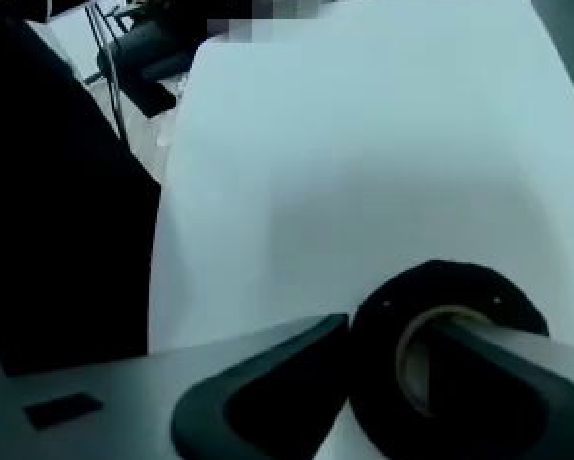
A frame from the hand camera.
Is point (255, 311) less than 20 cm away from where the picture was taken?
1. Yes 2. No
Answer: 1. Yes
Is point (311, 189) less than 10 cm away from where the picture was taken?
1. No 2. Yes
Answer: 1. No
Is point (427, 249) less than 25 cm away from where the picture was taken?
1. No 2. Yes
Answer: 2. Yes
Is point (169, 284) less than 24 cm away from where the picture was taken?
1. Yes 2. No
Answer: 1. Yes
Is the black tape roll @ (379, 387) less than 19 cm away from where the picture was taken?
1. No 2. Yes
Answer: 2. Yes
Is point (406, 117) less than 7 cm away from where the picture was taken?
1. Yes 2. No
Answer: 2. No
